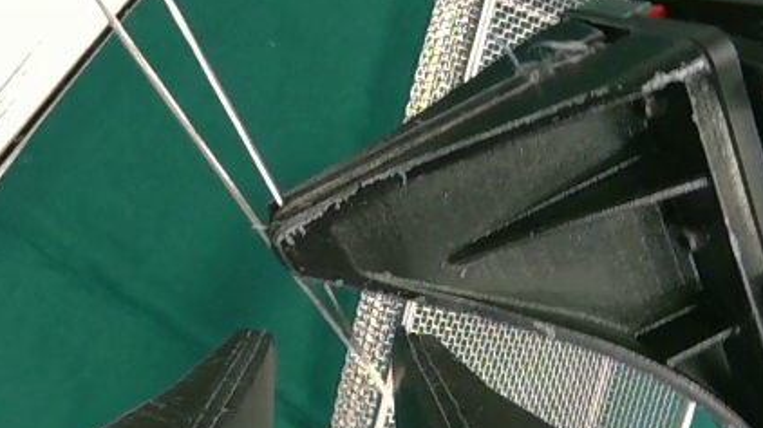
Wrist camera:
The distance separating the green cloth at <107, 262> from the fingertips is 243 millimeters.
